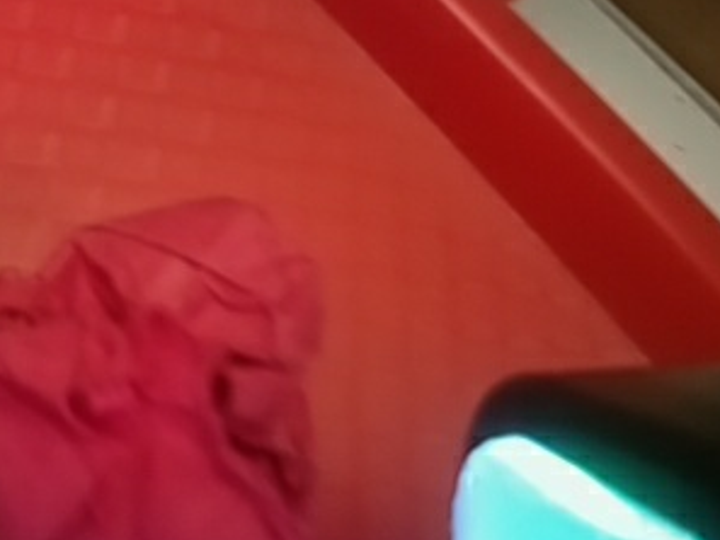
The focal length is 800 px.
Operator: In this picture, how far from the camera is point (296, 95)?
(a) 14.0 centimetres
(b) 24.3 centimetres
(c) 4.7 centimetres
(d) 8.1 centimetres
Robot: (a) 14.0 centimetres
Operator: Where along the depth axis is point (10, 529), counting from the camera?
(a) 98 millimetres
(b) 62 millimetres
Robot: (a) 98 millimetres
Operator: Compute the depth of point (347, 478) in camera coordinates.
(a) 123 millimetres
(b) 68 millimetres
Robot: (a) 123 millimetres
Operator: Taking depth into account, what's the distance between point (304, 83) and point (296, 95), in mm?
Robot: 3 millimetres
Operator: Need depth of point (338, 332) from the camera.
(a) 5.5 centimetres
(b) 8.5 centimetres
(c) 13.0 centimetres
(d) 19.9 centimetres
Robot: (c) 13.0 centimetres
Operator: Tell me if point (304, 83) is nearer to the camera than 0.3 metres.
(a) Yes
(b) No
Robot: (a) Yes
